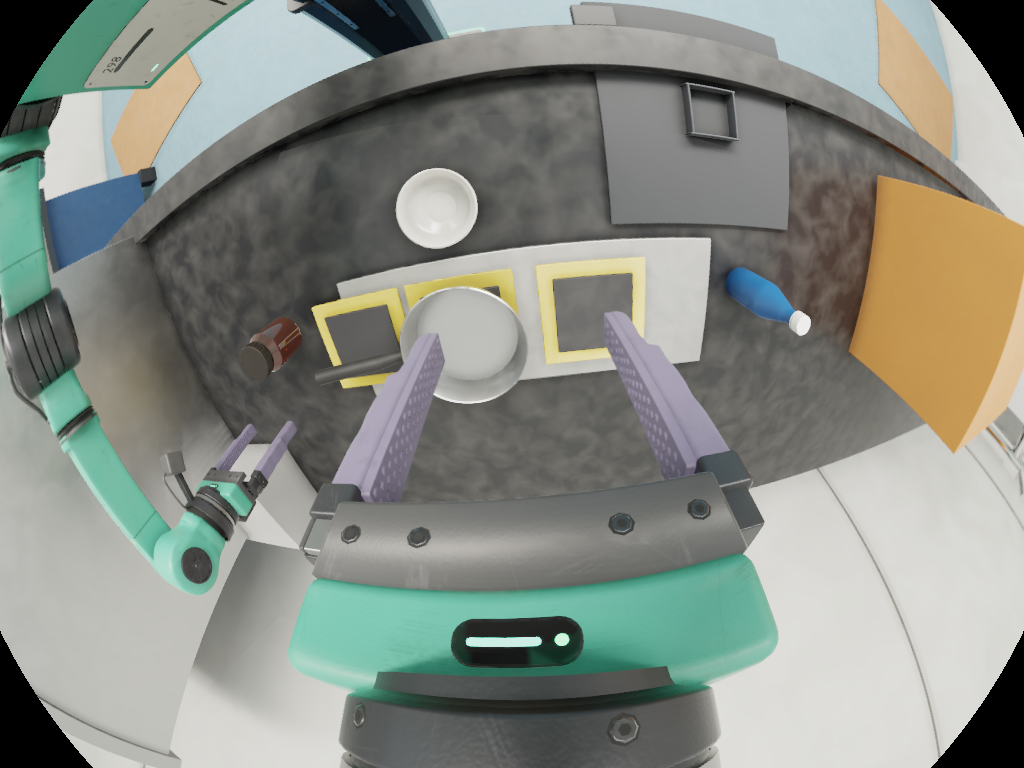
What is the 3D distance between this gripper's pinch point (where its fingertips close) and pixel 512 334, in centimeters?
30.5

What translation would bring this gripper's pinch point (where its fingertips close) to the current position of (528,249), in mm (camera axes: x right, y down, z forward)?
(16, -150, 250)

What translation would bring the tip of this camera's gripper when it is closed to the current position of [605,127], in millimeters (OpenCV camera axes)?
(109, -289, 158)

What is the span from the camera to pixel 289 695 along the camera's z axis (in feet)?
1.770

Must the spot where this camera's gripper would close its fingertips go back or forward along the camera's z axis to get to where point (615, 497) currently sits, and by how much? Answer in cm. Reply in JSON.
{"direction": "back", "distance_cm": 10.7}

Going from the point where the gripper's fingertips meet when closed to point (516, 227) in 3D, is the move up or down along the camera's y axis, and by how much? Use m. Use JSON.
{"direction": "up", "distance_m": 0.178}

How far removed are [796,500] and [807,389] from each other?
2.121 feet

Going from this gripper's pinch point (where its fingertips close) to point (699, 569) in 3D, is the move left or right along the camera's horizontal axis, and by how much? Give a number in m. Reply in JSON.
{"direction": "right", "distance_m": 0.025}

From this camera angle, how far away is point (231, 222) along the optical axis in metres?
0.377

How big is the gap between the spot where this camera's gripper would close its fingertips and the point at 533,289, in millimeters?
300

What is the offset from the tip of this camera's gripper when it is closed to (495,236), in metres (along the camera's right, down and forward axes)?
(-0.026, -0.168, 0.249)

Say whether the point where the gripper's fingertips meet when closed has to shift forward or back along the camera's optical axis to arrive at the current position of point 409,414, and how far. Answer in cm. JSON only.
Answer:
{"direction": "back", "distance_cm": 4.9}

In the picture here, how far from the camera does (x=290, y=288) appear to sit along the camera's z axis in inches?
17.59

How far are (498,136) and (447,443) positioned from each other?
0.502 meters

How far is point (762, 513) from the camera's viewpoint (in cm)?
88.0

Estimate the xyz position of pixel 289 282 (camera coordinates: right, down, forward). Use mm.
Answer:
(-348, -159, 441)

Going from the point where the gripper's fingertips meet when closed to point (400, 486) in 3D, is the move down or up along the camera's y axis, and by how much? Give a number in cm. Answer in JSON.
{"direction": "down", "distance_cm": 5.5}

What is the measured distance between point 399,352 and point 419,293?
8.5cm

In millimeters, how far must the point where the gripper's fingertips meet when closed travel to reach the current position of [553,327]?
315

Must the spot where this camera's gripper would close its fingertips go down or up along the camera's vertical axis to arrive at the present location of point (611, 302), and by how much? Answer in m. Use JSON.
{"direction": "up", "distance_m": 0.088}
